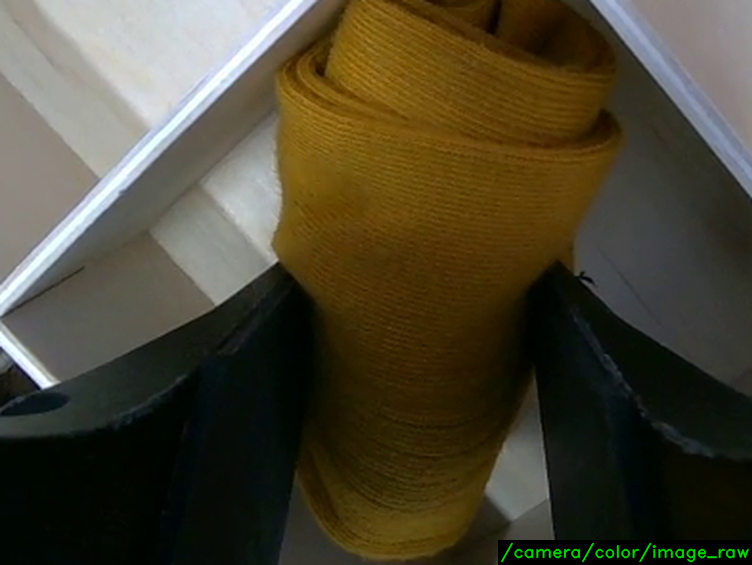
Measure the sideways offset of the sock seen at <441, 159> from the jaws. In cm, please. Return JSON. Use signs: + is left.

{"left_cm": -0.4}

